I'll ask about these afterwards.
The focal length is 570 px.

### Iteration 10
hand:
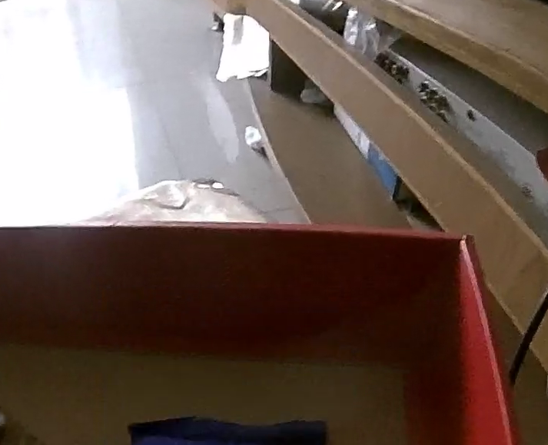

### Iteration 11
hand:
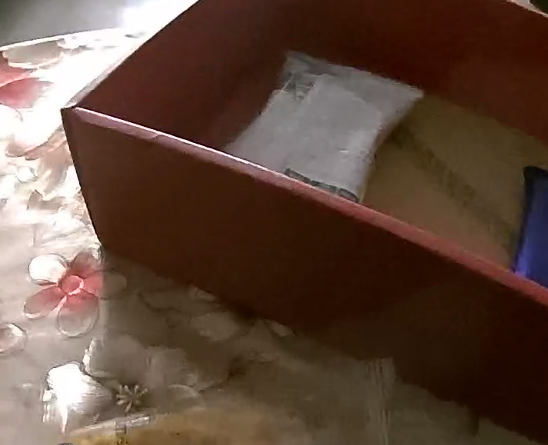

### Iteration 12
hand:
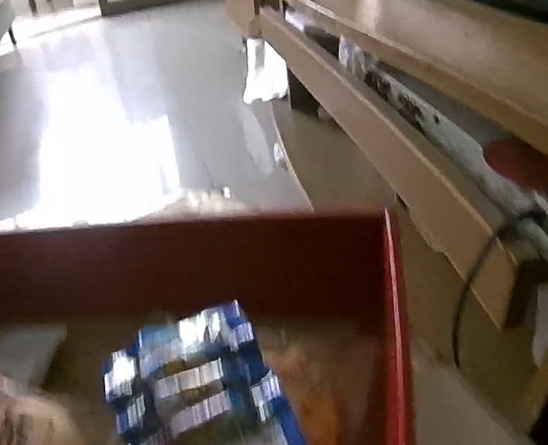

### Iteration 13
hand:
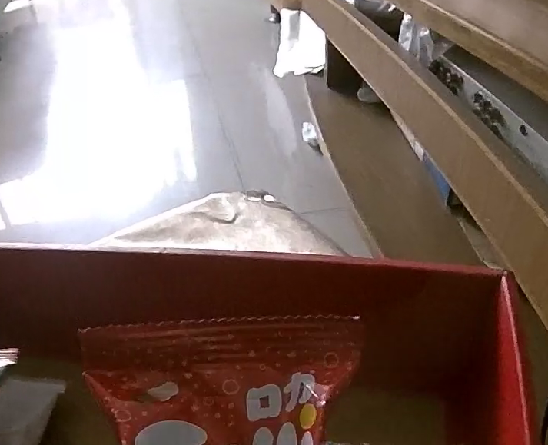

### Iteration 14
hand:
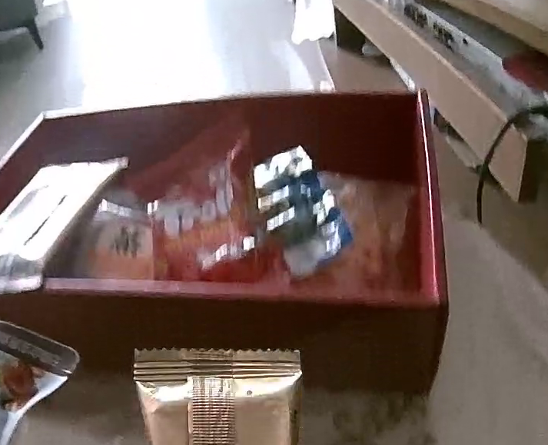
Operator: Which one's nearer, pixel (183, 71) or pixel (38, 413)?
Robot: pixel (38, 413)
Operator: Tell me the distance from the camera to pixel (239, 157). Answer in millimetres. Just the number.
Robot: 287
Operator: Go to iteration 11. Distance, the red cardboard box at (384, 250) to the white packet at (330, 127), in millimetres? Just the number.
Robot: 99
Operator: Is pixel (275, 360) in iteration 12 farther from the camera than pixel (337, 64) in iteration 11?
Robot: No
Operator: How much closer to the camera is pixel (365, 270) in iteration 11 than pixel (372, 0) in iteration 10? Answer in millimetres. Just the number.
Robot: 226
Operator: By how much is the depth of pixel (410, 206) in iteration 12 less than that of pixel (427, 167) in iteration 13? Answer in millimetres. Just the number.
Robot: 233
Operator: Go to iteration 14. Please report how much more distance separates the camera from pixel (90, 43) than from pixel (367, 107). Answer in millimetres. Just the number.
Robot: 1319
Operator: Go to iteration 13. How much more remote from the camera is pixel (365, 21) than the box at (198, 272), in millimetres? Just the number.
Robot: 350
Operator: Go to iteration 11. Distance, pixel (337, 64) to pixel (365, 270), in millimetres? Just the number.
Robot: 181
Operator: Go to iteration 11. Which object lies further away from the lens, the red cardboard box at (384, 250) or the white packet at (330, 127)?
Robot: white packet
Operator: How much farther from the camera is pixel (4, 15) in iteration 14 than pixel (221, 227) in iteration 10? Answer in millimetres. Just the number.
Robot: 1348
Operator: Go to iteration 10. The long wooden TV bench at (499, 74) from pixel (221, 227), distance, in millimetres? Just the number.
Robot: 180
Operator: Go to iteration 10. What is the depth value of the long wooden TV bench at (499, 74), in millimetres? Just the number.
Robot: 287
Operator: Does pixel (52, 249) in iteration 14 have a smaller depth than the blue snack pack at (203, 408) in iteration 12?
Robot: No
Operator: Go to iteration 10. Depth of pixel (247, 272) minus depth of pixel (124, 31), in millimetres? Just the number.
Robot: -1400
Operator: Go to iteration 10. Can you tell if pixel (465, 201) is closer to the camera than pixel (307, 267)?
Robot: No
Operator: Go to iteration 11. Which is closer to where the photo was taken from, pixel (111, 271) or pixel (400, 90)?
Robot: pixel (111, 271)
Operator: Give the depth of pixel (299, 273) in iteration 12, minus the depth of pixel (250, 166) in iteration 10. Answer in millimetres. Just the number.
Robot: -651
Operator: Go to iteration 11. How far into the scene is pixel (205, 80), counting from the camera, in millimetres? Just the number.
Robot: 243
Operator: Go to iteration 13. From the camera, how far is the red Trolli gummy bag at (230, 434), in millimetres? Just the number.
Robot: 121
